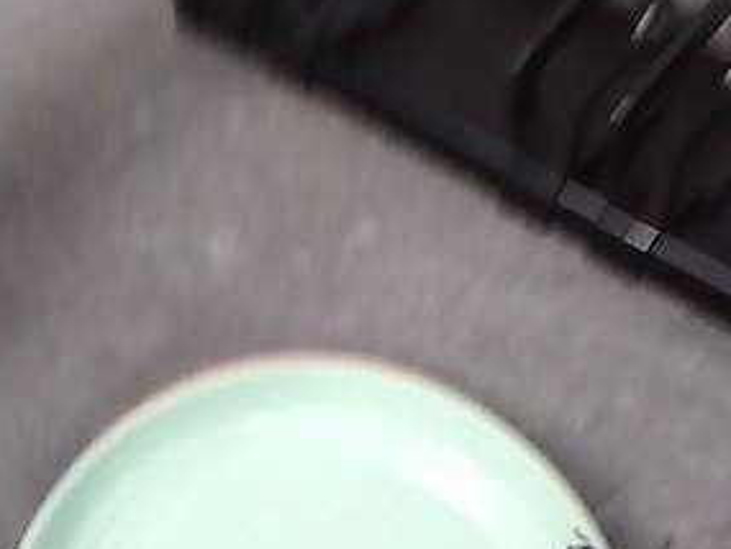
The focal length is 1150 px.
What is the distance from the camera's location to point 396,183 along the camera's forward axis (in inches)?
20.08

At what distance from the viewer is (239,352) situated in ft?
1.530

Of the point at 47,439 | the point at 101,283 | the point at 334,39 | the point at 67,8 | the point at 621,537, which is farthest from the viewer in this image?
the point at 67,8

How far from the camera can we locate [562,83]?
1.653 feet

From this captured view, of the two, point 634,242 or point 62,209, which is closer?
point 634,242

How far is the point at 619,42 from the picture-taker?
1.691 ft

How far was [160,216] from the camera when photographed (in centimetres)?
50.5

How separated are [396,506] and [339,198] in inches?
5.80

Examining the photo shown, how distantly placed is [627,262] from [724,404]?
6.6cm

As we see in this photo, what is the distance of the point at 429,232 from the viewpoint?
495mm

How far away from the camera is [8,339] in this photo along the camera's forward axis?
0.472 metres

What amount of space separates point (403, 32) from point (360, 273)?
0.128 metres

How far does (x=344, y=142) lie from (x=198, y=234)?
0.261ft

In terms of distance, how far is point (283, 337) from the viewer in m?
0.469

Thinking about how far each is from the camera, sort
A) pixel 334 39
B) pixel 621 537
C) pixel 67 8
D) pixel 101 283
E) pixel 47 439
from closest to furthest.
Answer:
1. pixel 621 537
2. pixel 47 439
3. pixel 101 283
4. pixel 334 39
5. pixel 67 8

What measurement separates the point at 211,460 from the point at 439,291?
0.394 feet

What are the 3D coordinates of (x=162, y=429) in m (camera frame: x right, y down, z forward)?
(-0.074, 0.057, 0.415)

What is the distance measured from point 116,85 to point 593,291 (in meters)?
0.242

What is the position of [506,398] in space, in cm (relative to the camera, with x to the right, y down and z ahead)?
(5.4, 4.8, 45.0)

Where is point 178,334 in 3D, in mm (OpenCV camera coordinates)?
(-77, 25, 472)

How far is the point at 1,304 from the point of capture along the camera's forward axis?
0.482 m

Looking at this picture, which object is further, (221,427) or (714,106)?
(714,106)

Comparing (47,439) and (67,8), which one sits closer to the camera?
(47,439)
